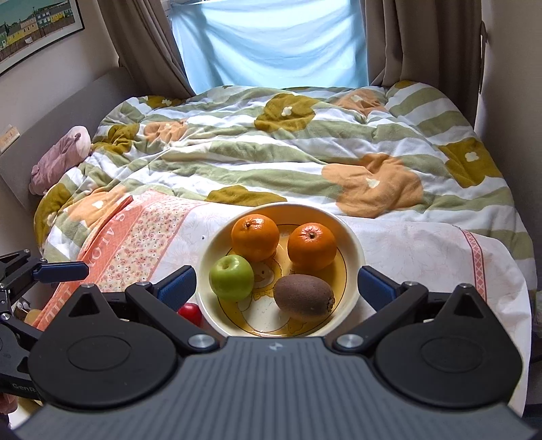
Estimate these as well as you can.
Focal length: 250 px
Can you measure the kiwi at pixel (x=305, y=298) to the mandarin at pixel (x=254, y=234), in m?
0.100 metres
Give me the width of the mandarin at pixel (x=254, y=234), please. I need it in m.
0.060 metres
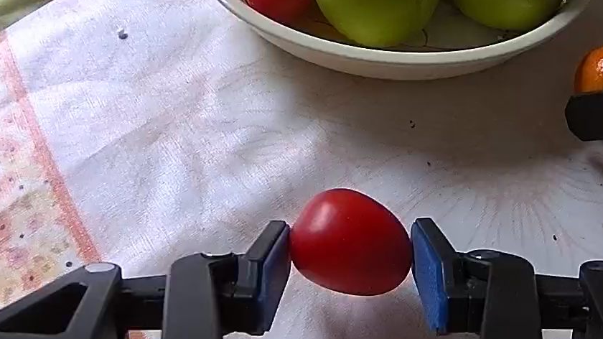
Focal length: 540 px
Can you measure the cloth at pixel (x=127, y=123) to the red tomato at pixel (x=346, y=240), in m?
0.127 metres
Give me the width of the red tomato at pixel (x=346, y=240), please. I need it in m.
0.034 metres
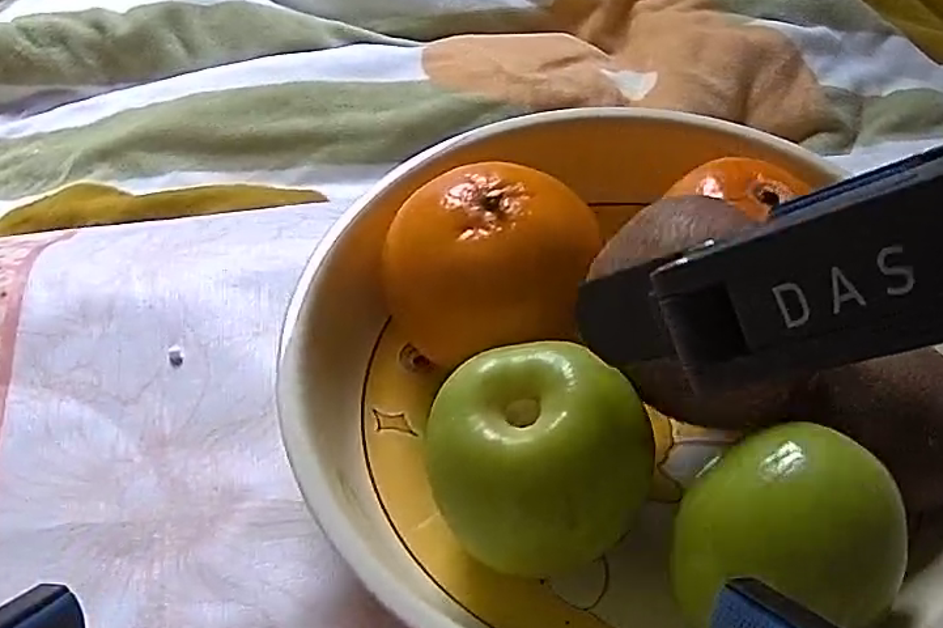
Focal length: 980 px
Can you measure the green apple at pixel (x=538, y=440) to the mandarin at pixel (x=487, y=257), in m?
0.058 metres
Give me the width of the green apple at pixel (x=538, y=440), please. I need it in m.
0.052 metres
